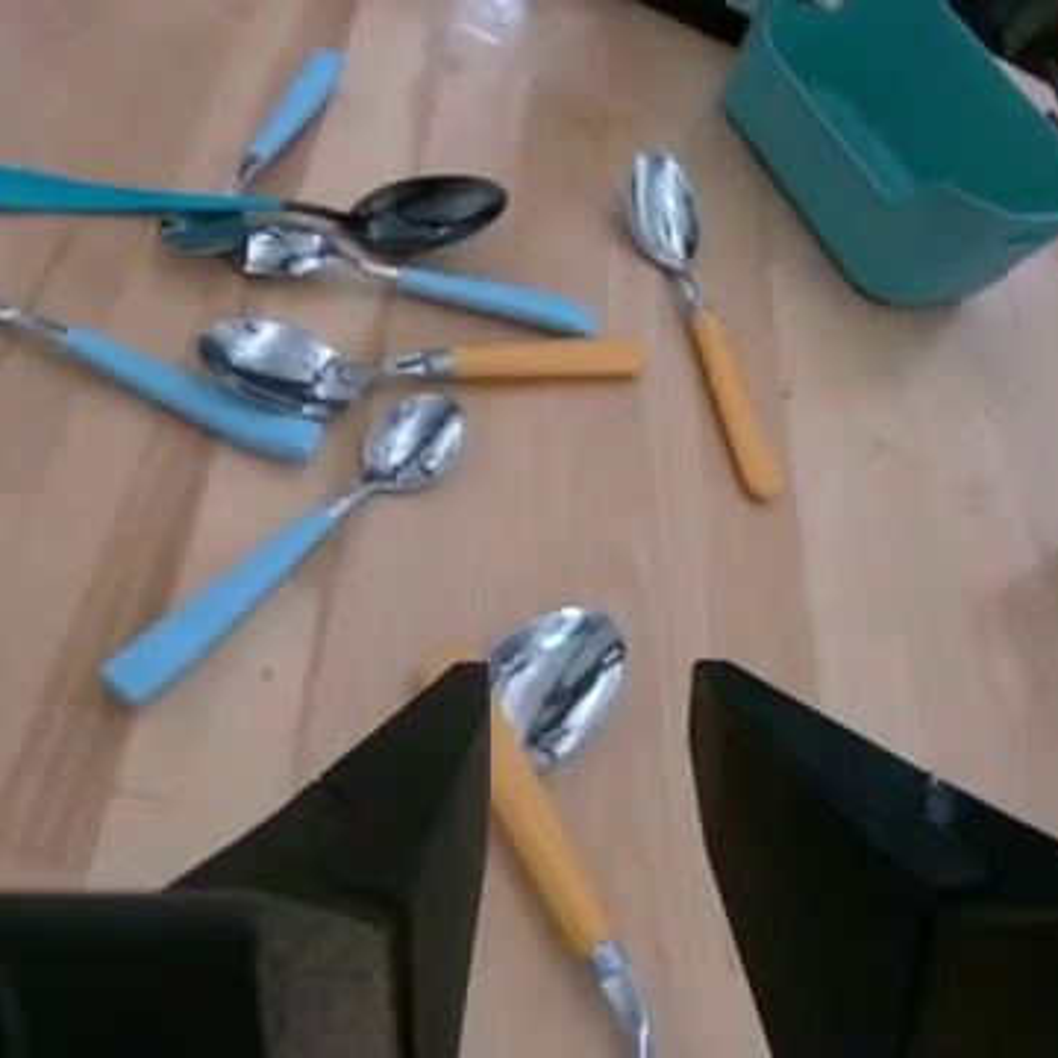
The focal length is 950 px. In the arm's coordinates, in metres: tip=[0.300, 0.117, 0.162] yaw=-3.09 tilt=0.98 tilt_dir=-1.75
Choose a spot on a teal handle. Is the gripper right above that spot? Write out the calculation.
Teal handle: at (160, 656)
Spot straight below the gripper: (321, 953)
Error right in the picture ≈ -0.054 m
Error up in the picture ≈ 0.071 m
Picture right, in the arm's axes = (cos(yaw), sin(yaw)) = (cos(-3.09), sin(-3.09)) = (-0.999, -0.052)
Picture up, in the arm's axes = (-sin(yaw), cos(yaw)) = (0.052, -0.999)
Move = error right × picture right + error up × picture up = -0.054 × (-0.999, -0.052) + 0.071 × (0.052, -0.999) = (0.058, -0.068) m
Goal = tip + move = (0.300, 0.117) + (0.058, -0.068) = (0.358, 0.049) m
Distance to move = √(0.058² + (-0.068)²) = 0.089 m
Lined up (within 0.02 m)? 0.089 ≥ 0.02, so no
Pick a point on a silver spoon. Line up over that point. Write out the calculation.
Silver spoon: at (415, 439)
Spot straight below the gripper: (321, 953)
Error right in the picture ≈ 0.015 m
Error up in the picture ≈ 0.167 m
Picture right, in the arm's axes = (cos(yaw), sin(yaw)) = (cos(-3.09), sin(-3.09)) = (-0.999, -0.052)
Picture up, in the arm's axes = (-sin(yaw), cos(yaw)) = (0.052, -0.999)
Move = error right × picture right + error up × picture up = 0.015 × (-0.999, -0.052) + 0.167 × (0.052, -0.999) = (-0.006, -0.168) m
Goal = tip + move = (0.300, 0.117) + (-0.006, -0.168) = (0.294, -0.051) m
Distance to move = √((-0.006)² + (-0.168)²) = 0.168 m
Lined up before moving (within 0.02 m)? 0.168 ≥ 0.02, so no
